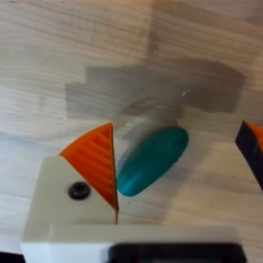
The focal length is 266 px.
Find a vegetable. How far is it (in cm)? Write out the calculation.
Position in the image: (153, 161)
Edge pixels: (136, 145), (164, 173)
Apparent span = √((164 - 136)² + (173 - 145)²) = 40 px
Real span ≈ 3.4 cm
Depth = focal length × real span / apparent span = 266 × 3.4 / 40 = 22.6 cm
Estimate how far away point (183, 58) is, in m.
0.194
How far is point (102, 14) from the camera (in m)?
0.179
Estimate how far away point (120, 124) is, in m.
0.227
